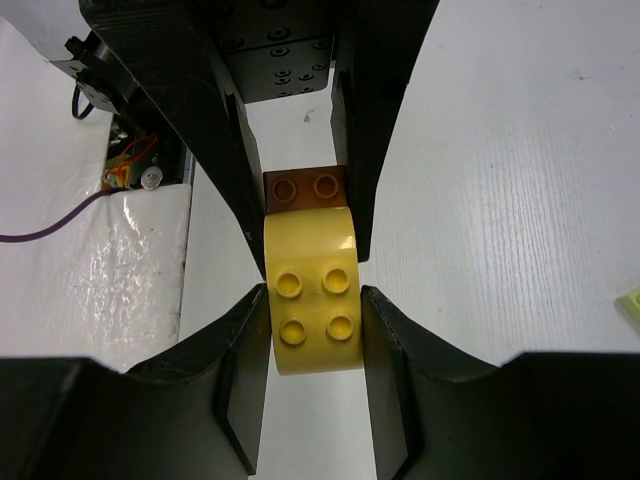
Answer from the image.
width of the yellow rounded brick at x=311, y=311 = 30 mm
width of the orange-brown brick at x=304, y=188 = 15 mm
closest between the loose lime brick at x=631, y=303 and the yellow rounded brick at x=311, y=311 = The yellow rounded brick
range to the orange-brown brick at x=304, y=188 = 148 mm
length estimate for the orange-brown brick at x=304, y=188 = 30 mm
